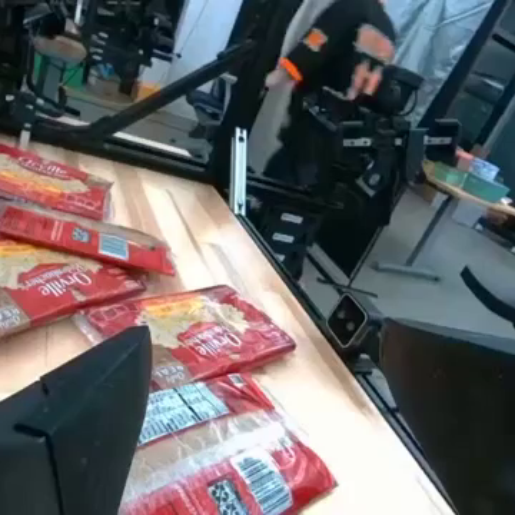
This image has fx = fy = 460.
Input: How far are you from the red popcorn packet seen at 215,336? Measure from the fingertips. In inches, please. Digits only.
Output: 11.2
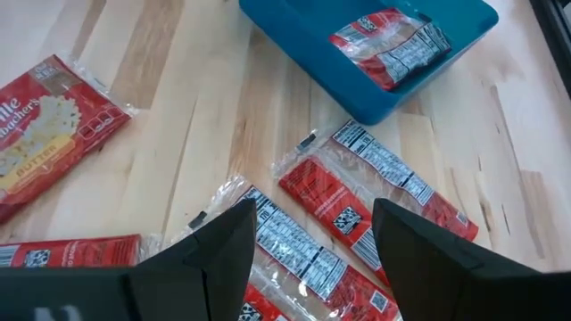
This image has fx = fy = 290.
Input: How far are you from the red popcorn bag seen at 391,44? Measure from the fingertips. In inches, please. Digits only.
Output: 11.3
